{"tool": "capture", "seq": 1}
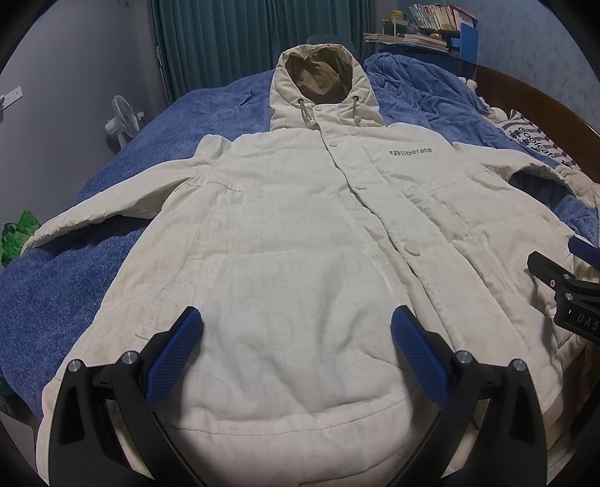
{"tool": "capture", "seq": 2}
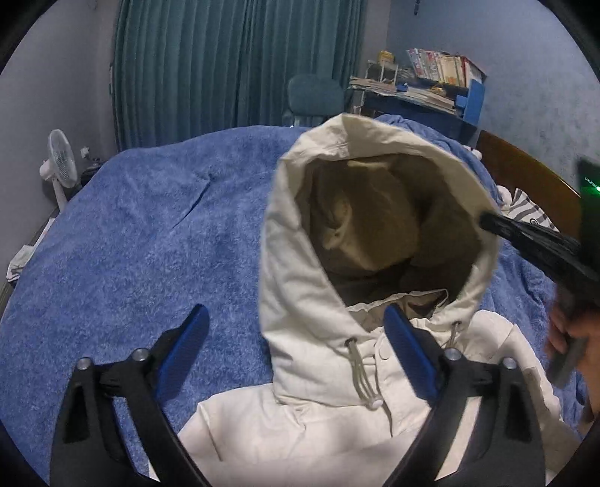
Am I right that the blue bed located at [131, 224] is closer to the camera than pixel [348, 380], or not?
Nope.
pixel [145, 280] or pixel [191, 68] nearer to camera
pixel [145, 280]
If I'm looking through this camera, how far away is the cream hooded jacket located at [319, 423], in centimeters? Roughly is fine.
16
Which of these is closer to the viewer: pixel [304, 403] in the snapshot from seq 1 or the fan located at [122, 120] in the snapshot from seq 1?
pixel [304, 403] in the snapshot from seq 1
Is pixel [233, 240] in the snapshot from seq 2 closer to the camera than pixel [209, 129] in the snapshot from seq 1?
Yep.
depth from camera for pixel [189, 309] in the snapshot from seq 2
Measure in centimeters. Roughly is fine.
27
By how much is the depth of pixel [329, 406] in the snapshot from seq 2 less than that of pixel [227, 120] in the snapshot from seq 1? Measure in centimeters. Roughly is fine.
40
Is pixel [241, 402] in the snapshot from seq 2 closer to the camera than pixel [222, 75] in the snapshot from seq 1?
Yep.
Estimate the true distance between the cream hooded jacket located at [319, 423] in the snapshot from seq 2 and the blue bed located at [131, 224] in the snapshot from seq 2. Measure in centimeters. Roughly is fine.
47
